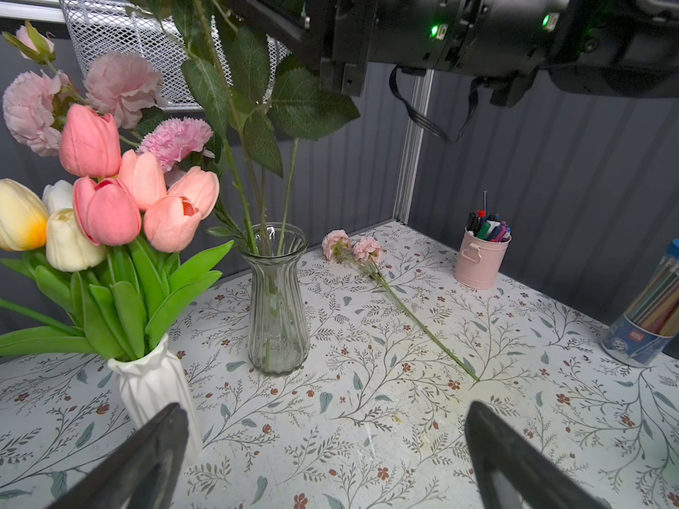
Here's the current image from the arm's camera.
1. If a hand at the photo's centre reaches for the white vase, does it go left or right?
left
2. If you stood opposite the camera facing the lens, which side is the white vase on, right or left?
right
